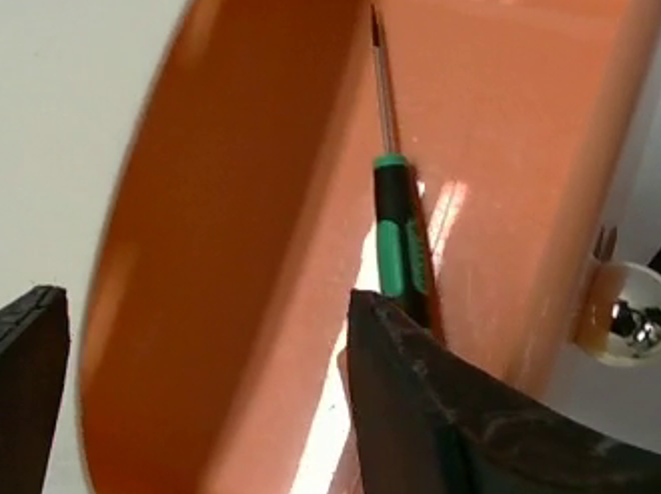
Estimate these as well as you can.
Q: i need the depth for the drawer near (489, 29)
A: About 22.8 centimetres
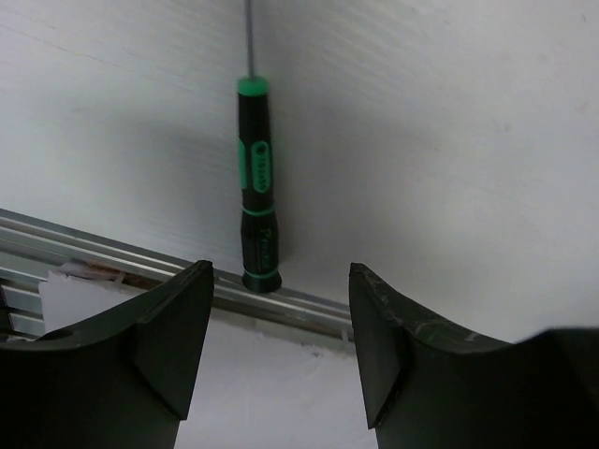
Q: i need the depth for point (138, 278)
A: About 20.1 centimetres
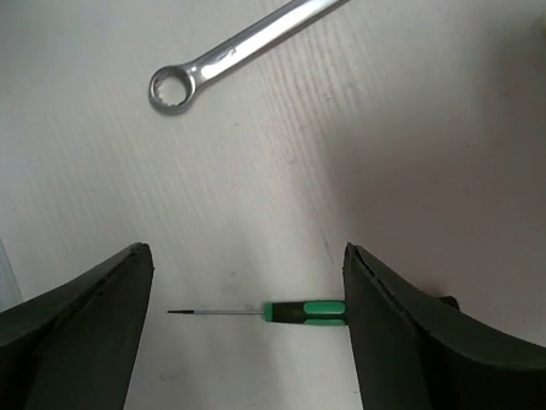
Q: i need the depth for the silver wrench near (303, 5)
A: About 24.8 centimetres
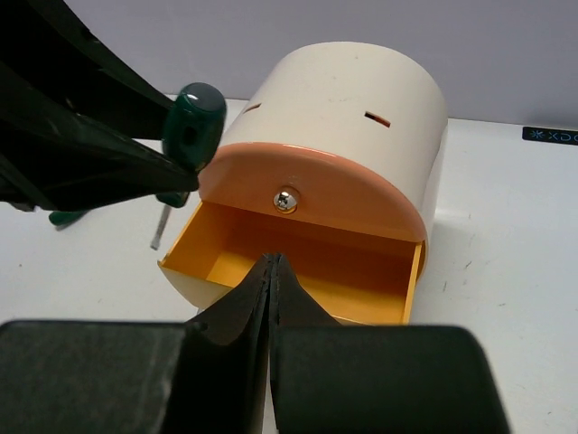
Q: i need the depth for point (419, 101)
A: About 31.6 centimetres
